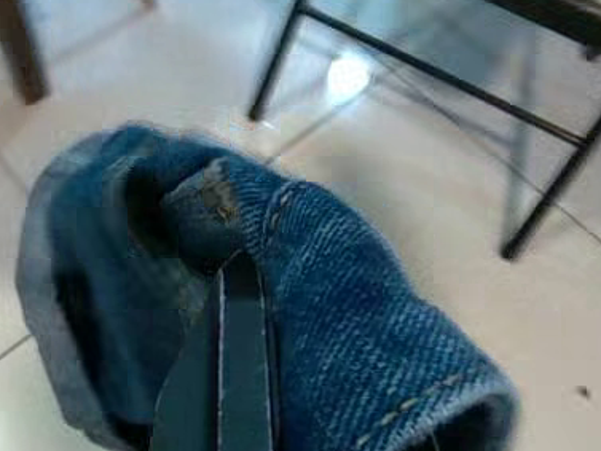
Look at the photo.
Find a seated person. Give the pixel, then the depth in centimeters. The camera can't see the seated person from here.
depth of the blue denim garment at (357,324)
Answer in a sentence. Its depth is about 7.9 cm.
